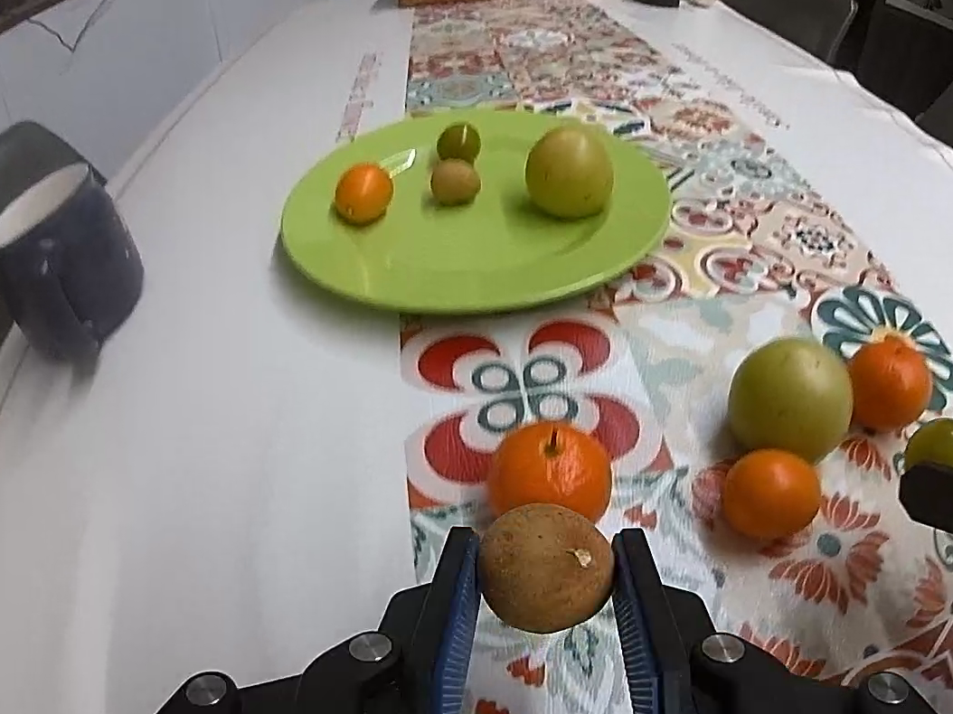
A laser rangefinder at the camera fires one pulse that strikes both the brown round fruit at <543, 562> and the dark blue mug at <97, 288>. Does the reflection off the brown round fruit at <543, 562> come back earlier? Yes.
Under the convention that brightness falls off with distance from the lens in a depth image, which object shows up more brightly, the dark blue mug or the brown round fruit at <543, 562>? The brown round fruit.
Of the two upright gridlines in a rule-of-thirds overlay, which one, right or left, is closer to the dark blue mug? Left.
Suppose the large green fruit at <789, 399> gets towed away from the brown round fruit at <543, 562>. Which side of the large green fruit at <789, 399> is at the back, right or left? Left.
